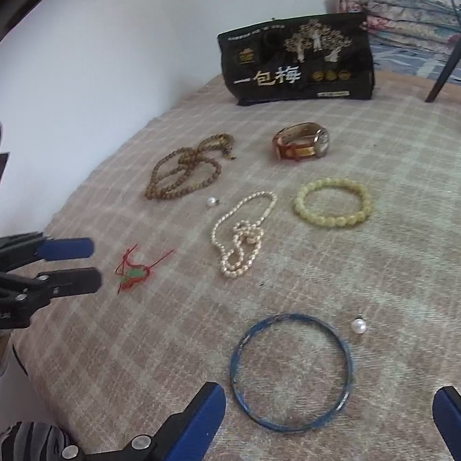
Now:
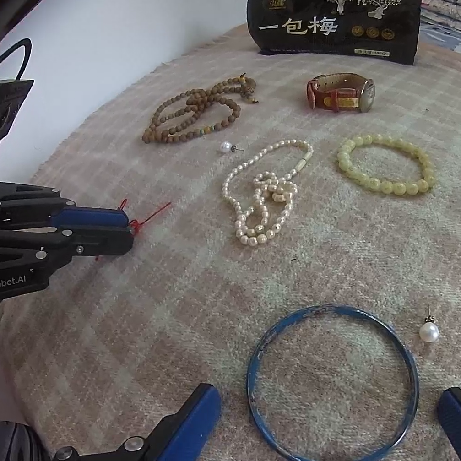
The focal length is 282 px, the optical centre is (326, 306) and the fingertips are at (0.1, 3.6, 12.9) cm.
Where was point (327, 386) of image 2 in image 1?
[285, 369]
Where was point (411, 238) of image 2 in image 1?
[349, 259]
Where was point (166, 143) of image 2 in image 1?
[165, 199]
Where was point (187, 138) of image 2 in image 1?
[181, 194]
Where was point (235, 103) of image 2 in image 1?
[216, 162]
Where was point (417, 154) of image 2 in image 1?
[359, 189]
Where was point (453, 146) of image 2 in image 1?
[393, 175]
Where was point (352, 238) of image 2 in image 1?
[303, 264]
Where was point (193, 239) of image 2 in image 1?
[192, 275]
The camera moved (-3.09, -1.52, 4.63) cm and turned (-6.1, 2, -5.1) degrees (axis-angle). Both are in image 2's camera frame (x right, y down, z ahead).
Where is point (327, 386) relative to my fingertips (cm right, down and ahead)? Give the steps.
In image 1: (285, 369)
Lens distortion: small
Without the rotation = (285, 369) rotated by (6.1, -2, 5.1) degrees = (272, 334)
Shift in x = 272 − 327 = -55 px
Pixels from centre = 272 − 326 = -54 px
Depth = (focal length × move right − pixels from centre × move ahead) ÷ shift = (282 × (-3.09) − (-54) × 4.63) ÷ (-55) = (-871.38 − (-250.02)) ÷ (-55) = -621.36 ÷ (-55) = 11.3 cm
Right of the camera = (x − centre x) × depth ÷ focal length = (327 − 326) × 11.3 ÷ 282 = 0.0 cm
Down from the camera = (y − centre y) × depth ÷ focal length = (386 − 306) × 11.3 ÷ 282 = 3.2 cm
Offset = (right, down, depth) − fingertips = (0.0, 3.2, 11.3) − (0.1, 3.6, 12.9) = (-0.1, -0.4, -1.6) cm
Between the fingers? yes
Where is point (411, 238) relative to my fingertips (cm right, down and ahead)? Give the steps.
In image 1: (349, 259)
Lens distortion: small
Without the rotation = (349, 259) rotated by (6.1, -2, 5.1) degrees = (345, 230)
Shift in x = 345 − 411 = -66 px
Pixels from centre = 345 − 326 = 19 px
Depth = (focal length × move right − pixels from centre × move ahead) ÷ shift = (282 × (-3.09) − 19 × 4.63) ÷ (-66) = (-871.38 − 87.97) ÷ (-66) = -959.35 ÷ (-66) = 14.5 cm
Right of the camera ≈ 4.6 cm
Down from the camera ≈ -3.7 cm
Offset = (right, down, depth) − fingertips = (4.6, -3.7, 14.5) − (0.1, 3.6, 12.9) = (4.5, -7.3, 1.6) cm
Between the fingers? no
